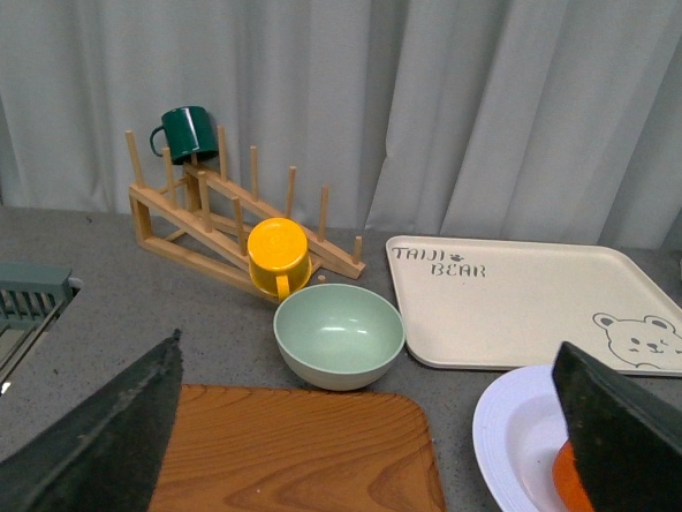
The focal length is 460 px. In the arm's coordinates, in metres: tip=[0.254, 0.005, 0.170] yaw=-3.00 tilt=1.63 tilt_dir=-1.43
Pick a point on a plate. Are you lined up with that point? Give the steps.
Plate: pixel (512, 438)
Going straight down, the gripper lands: below the picture
Error right in the picture: about 0.173 m
Error up in the picture: about 0.222 m
Picture right, in the arm's axes = (cos(yaw), sin(yaw)) = (cos(-3.00), sin(-3.00)) = (-0.990, -0.141)
Picture up, in the arm's axes = (-sin(yaw), cos(yaw)) = (0.141, -0.990)
Move = error right * picture right + error up * picture up = 0.173 * (-0.990, -0.141) + 0.222 * (0.141, -0.990) = (-0.140, -0.244) m
New position = tip + move = (0.254, 0.005) + (-0.140, -0.244) = (0.114, -0.239) m
Distance to move = sqrt((-0.140)^2 + (-0.244)^2) = 0.281 m
Lined up (within 0.02 m)? 0.281 >= 0.02, so no
